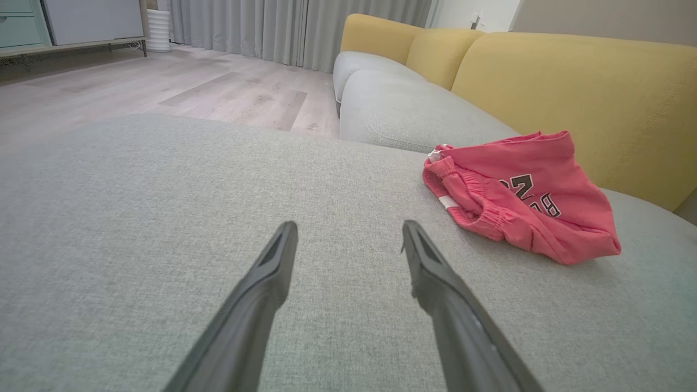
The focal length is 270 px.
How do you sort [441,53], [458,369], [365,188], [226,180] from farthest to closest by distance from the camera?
[441,53], [365,188], [226,180], [458,369]

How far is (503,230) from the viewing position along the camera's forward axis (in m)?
0.217

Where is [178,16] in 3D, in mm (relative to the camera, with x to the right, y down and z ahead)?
(-1961, -2216, 2968)

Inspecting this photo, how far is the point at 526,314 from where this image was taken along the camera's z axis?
0.185 m

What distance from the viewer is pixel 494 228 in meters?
0.219

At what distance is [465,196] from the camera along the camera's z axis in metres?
0.253

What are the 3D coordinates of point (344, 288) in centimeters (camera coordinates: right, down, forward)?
(-0.2, 5.3, 17.6)

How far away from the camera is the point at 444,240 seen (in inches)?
9.13

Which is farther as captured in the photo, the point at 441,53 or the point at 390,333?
the point at 441,53

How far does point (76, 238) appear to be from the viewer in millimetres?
171

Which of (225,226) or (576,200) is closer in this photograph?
(225,226)

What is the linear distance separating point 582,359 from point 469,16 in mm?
2663

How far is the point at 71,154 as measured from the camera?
0.843 feet

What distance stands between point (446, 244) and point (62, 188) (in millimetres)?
325

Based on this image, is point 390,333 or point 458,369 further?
point 390,333

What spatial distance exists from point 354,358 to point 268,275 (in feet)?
0.314

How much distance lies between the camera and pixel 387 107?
2.458 feet

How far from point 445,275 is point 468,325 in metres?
0.017

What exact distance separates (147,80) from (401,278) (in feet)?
7.265

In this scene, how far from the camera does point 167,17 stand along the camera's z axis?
2422 mm

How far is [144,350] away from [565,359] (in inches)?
9.68

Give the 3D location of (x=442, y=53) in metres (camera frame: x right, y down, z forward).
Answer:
(0.606, -0.995, 1.691)

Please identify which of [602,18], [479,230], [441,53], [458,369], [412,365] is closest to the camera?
[458,369]
